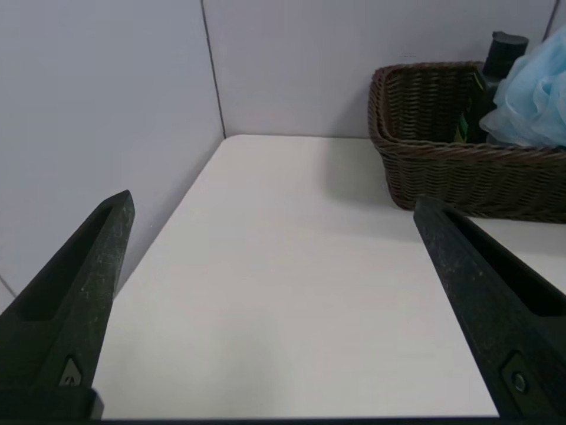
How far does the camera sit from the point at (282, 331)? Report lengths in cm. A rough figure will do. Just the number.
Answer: 32
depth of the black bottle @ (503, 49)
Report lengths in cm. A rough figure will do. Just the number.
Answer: 40
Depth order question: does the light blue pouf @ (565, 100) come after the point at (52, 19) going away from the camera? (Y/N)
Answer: Y
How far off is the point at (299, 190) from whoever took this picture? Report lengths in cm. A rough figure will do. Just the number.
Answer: 48
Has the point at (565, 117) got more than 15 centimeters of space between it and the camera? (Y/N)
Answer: Y
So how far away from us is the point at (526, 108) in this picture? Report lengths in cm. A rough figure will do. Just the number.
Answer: 34
